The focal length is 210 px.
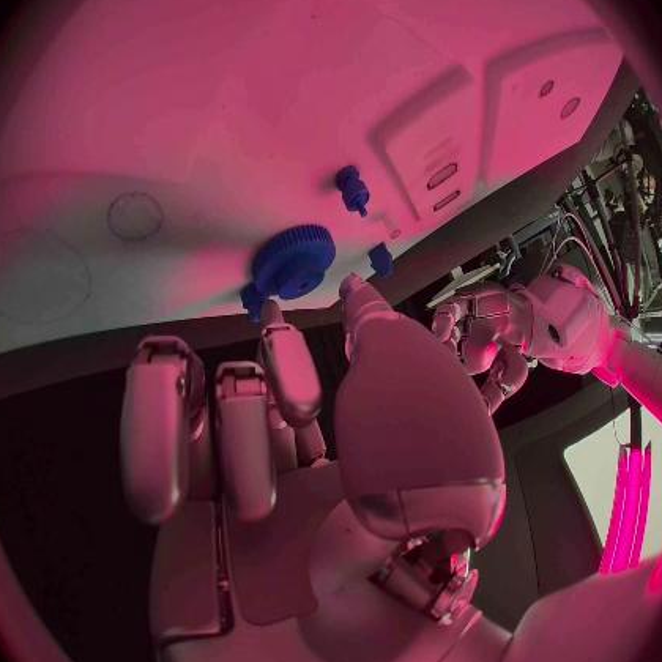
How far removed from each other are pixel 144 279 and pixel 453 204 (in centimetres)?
22.4

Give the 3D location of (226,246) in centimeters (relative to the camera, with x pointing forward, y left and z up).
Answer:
(10.6, 5.8, 3.8)

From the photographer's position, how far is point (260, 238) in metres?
0.115

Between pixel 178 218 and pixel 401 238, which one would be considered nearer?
pixel 178 218

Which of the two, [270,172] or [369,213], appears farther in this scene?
[369,213]

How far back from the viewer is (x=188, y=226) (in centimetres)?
7.9

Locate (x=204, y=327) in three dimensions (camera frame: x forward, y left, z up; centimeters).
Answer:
(18.7, 12.5, 0.4)

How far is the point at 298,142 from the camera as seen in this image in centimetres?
7.3

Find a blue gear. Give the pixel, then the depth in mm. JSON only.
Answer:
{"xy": [293, 257], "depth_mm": 127}

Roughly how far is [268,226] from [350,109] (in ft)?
0.211

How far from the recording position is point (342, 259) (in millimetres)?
189

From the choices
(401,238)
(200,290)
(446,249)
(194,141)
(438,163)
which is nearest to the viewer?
(194,141)

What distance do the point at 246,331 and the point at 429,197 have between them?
0.781 ft

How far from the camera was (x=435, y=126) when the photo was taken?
0.076 m

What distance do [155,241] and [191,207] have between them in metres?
0.023

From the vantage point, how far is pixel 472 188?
0.448 feet

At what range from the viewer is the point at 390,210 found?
0.481ft

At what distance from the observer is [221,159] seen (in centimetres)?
6.3
